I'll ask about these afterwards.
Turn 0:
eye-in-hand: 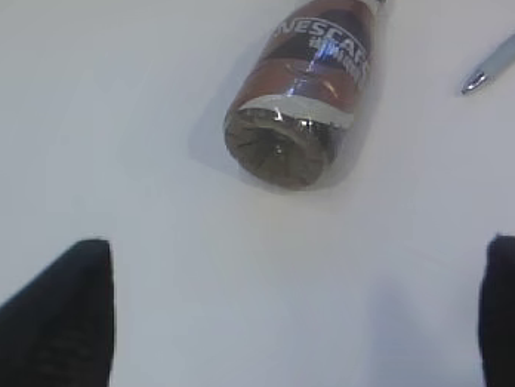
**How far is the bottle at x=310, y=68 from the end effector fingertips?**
Roughly 23 centimetres.

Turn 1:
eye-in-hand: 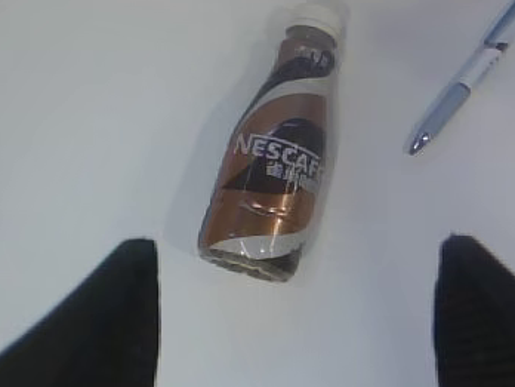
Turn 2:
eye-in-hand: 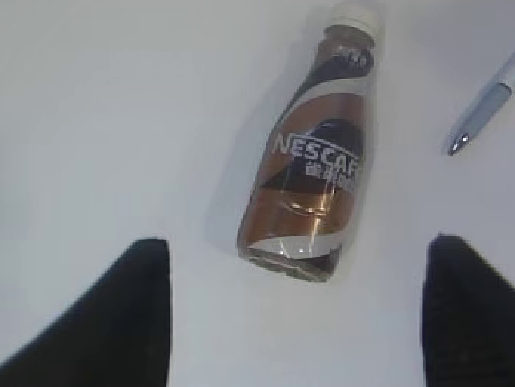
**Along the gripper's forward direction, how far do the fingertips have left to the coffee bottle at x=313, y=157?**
Roughly 26 centimetres.

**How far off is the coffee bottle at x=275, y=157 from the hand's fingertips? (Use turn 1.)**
Roughly 27 centimetres.

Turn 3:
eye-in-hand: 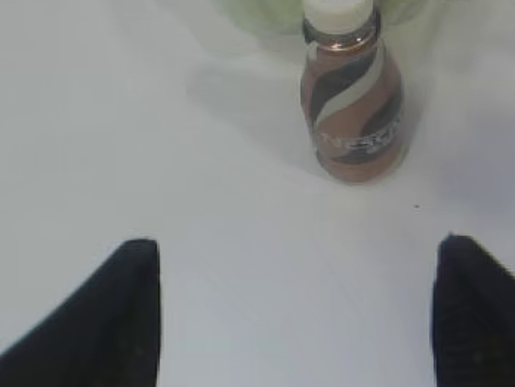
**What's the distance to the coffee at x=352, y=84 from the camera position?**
Roughly 36 centimetres.

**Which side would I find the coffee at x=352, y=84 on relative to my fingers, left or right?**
Right.

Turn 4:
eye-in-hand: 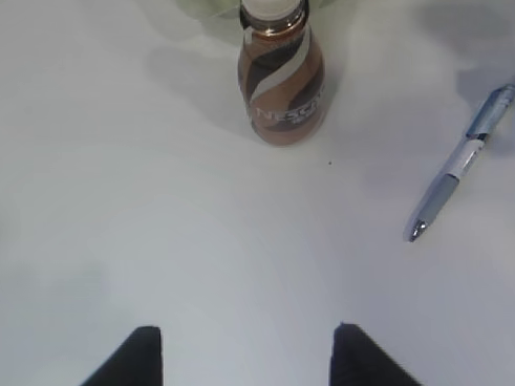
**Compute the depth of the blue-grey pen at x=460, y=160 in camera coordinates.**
Roughly 37 centimetres.

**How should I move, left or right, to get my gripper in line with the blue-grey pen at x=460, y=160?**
Right.

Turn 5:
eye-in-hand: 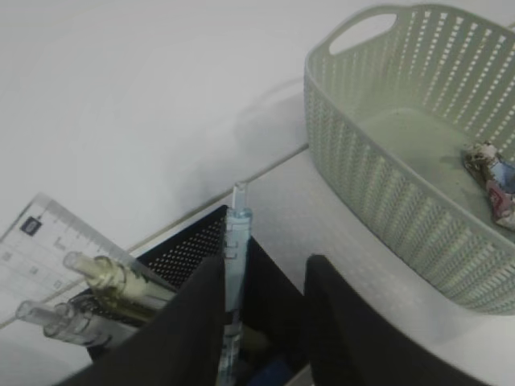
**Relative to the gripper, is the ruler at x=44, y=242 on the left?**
Yep.

